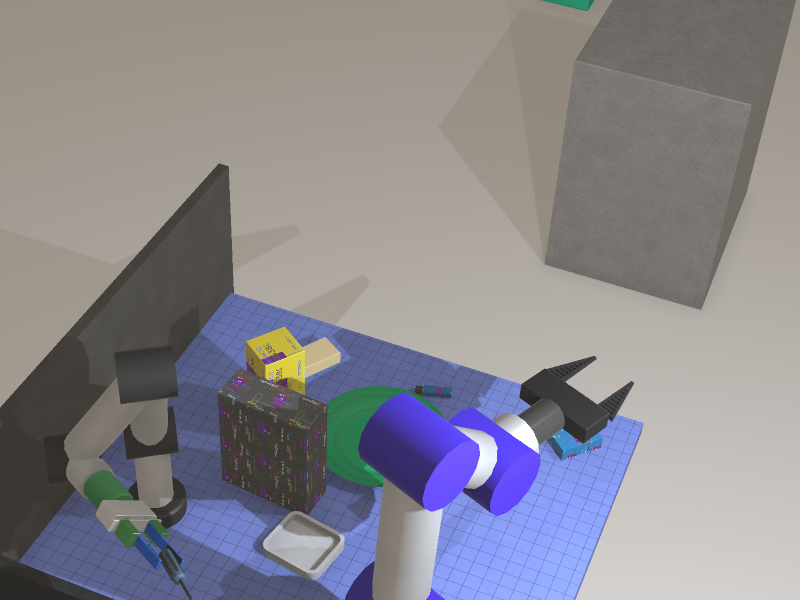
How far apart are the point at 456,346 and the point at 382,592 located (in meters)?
1.815

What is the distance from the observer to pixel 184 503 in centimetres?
230.6

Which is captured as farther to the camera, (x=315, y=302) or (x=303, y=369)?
(x=315, y=302)

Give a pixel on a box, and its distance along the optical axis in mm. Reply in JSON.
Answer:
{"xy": [273, 441], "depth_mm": 2252}

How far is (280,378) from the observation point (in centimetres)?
236.6

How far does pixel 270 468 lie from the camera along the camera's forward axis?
2.299 m

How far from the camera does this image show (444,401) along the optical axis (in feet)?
8.363

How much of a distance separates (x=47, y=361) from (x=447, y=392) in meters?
0.734

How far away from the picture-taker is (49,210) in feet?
13.506

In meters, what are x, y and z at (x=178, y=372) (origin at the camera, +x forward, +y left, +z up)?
(2.574, 0.402, -0.132)

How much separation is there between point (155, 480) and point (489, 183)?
7.429ft

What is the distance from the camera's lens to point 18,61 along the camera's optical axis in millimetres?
4707

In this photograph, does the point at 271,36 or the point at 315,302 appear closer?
the point at 315,302

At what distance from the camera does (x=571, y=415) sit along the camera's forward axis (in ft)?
6.829

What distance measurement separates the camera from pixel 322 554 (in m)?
2.273

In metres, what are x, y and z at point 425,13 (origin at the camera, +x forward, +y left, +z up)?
(5.066, -0.091, 1.024)

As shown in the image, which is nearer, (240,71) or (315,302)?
(315,302)

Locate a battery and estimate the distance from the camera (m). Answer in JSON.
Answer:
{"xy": [433, 391], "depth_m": 2.545}

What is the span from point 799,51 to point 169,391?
11.883ft
